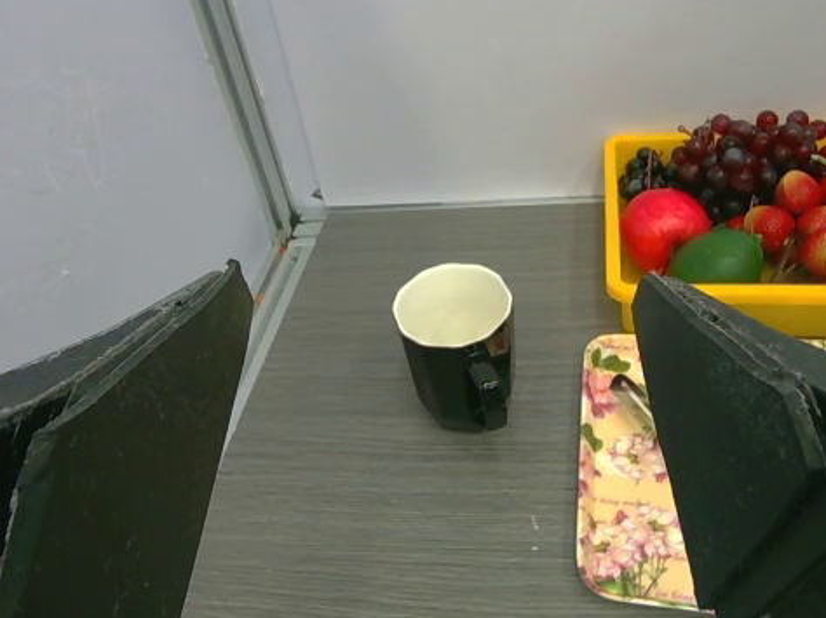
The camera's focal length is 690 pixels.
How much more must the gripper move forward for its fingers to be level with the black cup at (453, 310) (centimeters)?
~19.3 centimeters
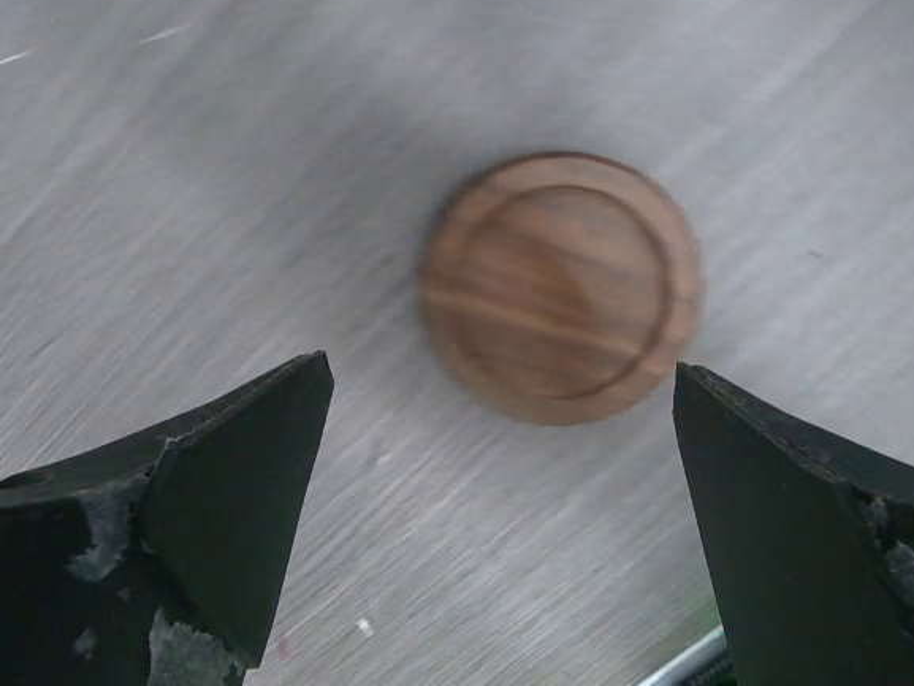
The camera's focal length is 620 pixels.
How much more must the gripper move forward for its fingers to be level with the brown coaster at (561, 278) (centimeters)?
~5.0 centimeters
